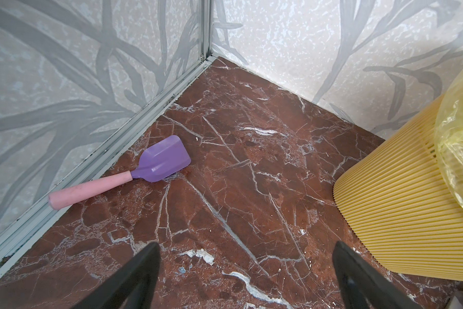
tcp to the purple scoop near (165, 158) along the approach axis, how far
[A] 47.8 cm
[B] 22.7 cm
B
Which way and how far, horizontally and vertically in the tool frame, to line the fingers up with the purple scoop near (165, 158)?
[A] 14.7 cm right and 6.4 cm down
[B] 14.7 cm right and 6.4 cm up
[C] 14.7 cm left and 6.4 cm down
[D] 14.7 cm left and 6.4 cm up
C
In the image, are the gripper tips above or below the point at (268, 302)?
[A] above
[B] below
A
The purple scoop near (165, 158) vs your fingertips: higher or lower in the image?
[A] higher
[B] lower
A
